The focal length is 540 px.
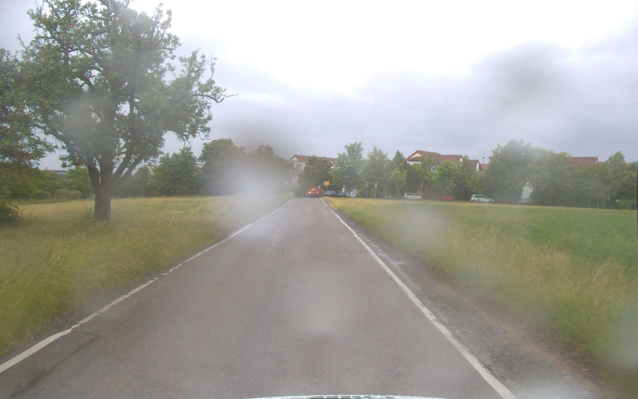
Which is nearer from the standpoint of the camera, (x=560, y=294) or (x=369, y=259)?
(x=560, y=294)

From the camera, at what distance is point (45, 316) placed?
6.80 meters

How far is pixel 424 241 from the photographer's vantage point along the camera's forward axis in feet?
42.1

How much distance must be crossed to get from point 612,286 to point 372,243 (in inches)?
371

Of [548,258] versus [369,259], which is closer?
[548,258]

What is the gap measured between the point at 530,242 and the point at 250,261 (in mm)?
6218

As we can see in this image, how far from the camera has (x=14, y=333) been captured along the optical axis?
579 centimetres

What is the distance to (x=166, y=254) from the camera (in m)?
10.5

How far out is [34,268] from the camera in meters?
6.44

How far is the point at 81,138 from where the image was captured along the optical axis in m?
17.3

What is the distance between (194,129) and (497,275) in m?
13.2

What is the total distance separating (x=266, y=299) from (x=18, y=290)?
3094 millimetres

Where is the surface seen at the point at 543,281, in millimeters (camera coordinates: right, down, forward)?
(3173, 1176, 7768)

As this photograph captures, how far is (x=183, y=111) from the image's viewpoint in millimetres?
17116

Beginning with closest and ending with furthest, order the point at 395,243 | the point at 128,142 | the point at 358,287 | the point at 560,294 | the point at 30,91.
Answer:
the point at 560,294 < the point at 358,287 < the point at 395,243 < the point at 30,91 < the point at 128,142

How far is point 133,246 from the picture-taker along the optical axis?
1026cm

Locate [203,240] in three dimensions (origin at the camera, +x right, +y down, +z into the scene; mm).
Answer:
(-3751, 1310, 16690)

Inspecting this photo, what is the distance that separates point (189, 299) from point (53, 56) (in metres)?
13.7

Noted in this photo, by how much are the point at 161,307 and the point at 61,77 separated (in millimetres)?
11913

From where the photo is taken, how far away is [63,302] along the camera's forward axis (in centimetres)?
721

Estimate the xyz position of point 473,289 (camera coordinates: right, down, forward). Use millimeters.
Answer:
(2348, 1388, 8436)

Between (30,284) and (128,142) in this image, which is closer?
(30,284)

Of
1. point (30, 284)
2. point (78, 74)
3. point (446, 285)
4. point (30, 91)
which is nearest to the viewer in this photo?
point (30, 284)
